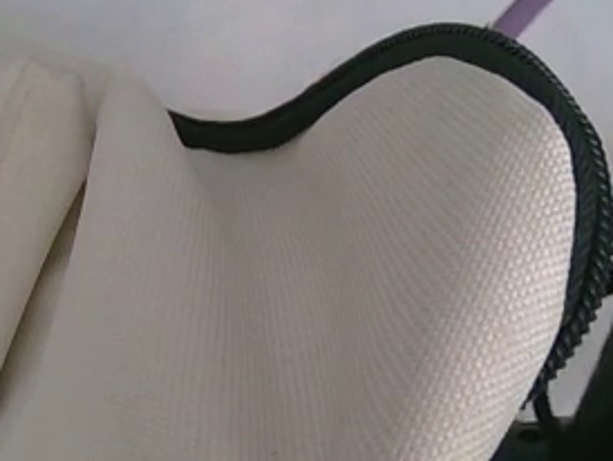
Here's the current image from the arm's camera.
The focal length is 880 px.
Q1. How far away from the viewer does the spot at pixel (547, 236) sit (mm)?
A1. 93mm.

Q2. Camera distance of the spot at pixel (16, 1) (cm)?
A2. 41.2cm.

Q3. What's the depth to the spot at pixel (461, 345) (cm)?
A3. 8.9cm.

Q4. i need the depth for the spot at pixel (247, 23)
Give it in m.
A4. 0.431m.

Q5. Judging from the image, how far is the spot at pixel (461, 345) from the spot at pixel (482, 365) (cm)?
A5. 0.3cm.

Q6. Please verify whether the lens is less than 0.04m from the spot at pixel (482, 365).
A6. No.

